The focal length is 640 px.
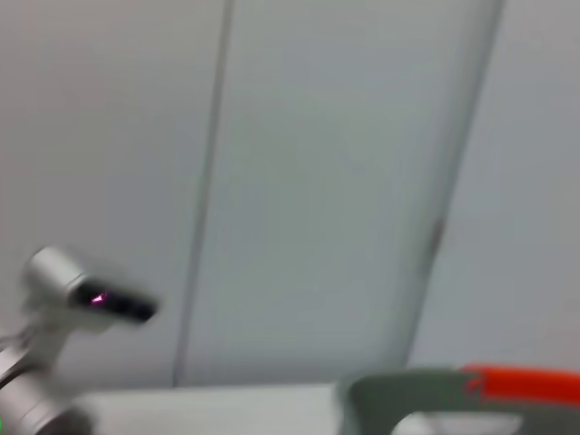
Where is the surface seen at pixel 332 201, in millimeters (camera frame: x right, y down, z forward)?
(51, -19, 774)

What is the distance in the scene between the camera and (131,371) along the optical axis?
2.620 feet

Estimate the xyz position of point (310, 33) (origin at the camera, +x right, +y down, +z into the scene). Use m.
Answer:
(0.022, -0.197, 0.696)

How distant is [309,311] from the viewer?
821 millimetres

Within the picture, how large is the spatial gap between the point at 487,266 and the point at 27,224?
500mm

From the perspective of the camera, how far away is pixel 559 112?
0.615m

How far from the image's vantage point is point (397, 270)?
0.822 m

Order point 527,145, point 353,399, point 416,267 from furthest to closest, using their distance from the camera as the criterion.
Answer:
point 416,267 > point 527,145 > point 353,399

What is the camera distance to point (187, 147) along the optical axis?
2.353 feet

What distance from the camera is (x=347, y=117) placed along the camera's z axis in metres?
0.739

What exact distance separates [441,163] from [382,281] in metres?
0.168

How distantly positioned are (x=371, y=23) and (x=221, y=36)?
6.40 inches

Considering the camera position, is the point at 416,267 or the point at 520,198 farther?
the point at 416,267

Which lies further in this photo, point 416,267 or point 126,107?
point 416,267

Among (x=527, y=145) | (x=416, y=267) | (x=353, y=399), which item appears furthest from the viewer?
(x=416, y=267)

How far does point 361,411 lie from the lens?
477mm

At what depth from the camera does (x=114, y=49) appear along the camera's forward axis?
66.6cm

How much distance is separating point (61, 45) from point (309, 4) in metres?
0.253

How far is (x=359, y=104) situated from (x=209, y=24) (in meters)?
0.186

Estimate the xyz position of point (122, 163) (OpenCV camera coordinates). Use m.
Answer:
(-0.180, -0.059, 0.708)

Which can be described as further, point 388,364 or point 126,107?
point 388,364

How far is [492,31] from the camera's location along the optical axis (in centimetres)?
71.5

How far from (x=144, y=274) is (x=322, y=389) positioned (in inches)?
10.51
